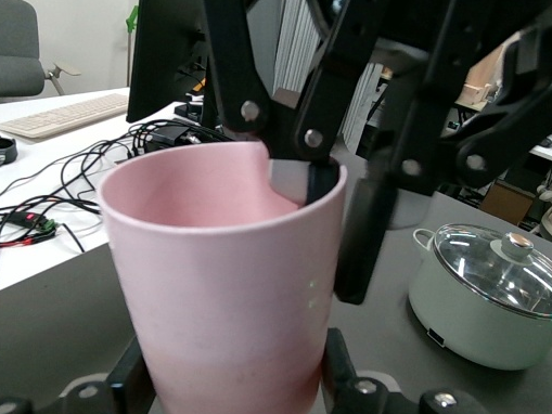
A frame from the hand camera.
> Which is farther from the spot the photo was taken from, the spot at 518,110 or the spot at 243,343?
spot at 518,110
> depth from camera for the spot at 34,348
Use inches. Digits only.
21.3
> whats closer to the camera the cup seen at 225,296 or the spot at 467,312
cup seen at 225,296
